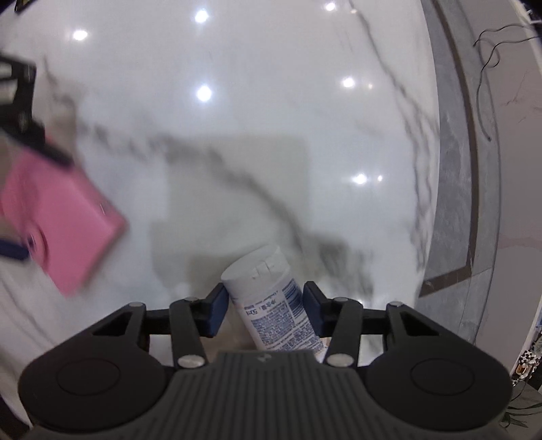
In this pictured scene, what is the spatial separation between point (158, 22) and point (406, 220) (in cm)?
24.8

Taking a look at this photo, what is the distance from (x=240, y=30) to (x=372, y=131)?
122 mm

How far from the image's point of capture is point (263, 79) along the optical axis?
15.0 cm

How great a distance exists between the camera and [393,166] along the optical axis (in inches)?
6.75

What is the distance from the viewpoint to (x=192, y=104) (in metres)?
0.15

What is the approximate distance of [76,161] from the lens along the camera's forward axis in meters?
0.14

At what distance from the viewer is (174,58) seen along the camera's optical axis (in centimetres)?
13.9

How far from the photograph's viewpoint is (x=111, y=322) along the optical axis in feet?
0.23

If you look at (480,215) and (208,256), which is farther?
(480,215)

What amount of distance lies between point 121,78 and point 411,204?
239mm

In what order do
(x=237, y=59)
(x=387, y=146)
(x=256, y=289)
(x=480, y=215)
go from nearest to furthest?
(x=256, y=289), (x=237, y=59), (x=387, y=146), (x=480, y=215)

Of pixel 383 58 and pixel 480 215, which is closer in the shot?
pixel 383 58

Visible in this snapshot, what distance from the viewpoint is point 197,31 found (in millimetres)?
138

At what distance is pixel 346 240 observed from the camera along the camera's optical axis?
17.5 centimetres

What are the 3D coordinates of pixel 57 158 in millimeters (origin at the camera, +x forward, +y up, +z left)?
(133, 50, 154)

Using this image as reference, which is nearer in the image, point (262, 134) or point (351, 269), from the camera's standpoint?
point (262, 134)

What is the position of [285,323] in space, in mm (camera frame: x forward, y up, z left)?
(120, -48, -9)

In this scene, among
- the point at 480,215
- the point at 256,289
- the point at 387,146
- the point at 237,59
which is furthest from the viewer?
the point at 480,215

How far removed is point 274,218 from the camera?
0.17 meters

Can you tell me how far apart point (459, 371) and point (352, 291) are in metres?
0.14

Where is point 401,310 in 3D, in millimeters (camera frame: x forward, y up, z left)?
(79, -30, -49)

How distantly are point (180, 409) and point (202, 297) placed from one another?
131mm

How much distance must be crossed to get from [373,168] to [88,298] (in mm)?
237
